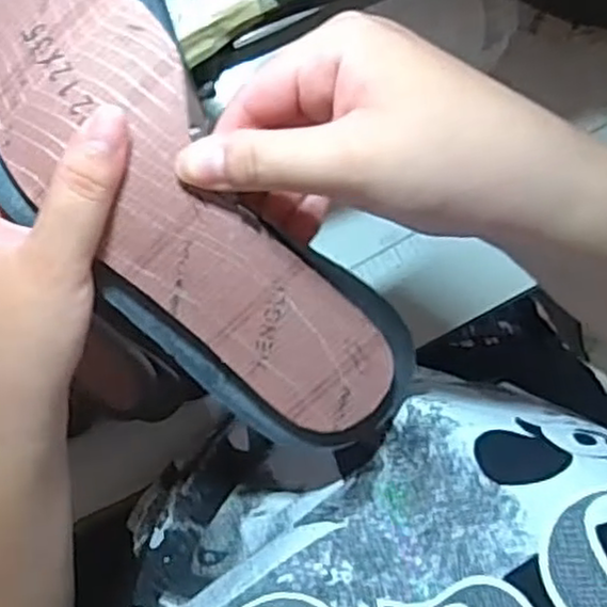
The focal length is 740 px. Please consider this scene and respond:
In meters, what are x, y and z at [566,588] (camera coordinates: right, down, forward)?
(0.070, 0.079, 0.232)

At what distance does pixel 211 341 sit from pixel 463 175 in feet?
0.37

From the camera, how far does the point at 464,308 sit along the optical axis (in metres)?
0.48

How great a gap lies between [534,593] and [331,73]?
170 millimetres

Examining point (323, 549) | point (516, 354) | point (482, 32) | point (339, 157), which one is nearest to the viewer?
point (339, 157)

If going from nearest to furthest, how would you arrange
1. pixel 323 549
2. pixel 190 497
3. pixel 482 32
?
pixel 323 549 → pixel 190 497 → pixel 482 32

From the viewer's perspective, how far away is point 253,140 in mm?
254

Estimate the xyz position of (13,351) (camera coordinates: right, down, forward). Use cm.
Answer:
(-10.4, 1.7, 25.0)

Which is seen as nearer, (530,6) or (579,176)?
(579,176)

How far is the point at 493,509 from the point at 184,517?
167 mm

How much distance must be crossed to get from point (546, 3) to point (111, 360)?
332 millimetres

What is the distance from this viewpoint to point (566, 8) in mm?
465

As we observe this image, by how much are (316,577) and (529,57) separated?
13.55 inches

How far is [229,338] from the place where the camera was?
0.961 feet

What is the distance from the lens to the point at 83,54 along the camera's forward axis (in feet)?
0.84

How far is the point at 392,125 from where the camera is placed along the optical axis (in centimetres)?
23.9

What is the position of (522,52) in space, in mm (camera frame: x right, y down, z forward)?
(124, -151, 471)

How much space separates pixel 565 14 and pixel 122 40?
0.31 meters

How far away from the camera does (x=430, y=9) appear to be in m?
0.46

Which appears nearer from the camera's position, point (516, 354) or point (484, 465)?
point (484, 465)

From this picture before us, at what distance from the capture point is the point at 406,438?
12.55 inches

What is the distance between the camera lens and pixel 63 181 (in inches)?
9.64

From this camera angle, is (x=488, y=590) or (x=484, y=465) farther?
(x=484, y=465)
